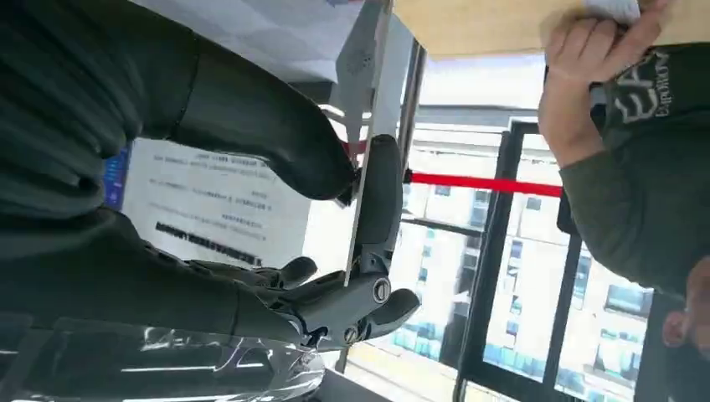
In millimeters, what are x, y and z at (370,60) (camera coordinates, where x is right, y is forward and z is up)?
(52, 1266, 501)

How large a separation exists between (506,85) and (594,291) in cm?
178.0

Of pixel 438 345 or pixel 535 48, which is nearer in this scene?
pixel 535 48

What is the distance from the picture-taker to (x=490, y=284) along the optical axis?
3125mm

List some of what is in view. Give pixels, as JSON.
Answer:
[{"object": "thin white card", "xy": [376, 84]}]

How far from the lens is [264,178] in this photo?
3.345m

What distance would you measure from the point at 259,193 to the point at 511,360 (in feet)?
8.709

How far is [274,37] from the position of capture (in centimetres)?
249.2

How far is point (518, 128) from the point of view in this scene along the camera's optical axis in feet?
10.349

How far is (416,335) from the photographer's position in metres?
3.566

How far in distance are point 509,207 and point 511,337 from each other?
1128 mm

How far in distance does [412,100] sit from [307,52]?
1355 mm

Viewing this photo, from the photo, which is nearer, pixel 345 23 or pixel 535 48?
pixel 535 48

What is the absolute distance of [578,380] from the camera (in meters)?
2.831

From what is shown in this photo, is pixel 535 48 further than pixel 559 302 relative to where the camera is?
No

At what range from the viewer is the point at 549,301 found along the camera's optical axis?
301.4 cm

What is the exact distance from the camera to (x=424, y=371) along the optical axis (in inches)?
137.32

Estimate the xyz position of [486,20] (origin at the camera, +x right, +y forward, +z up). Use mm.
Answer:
(171, 469, 239)
